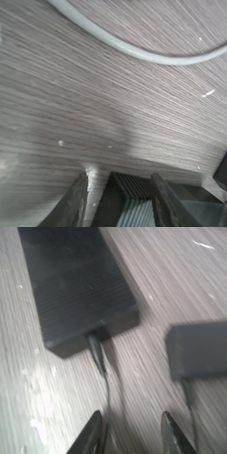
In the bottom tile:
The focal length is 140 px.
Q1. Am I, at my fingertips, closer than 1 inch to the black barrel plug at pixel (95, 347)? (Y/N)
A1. N

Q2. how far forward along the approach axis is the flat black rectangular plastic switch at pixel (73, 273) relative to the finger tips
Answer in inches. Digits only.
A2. 2.3

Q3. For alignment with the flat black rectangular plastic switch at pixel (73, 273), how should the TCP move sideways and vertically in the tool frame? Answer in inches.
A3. 1.7 left and 3.1 up

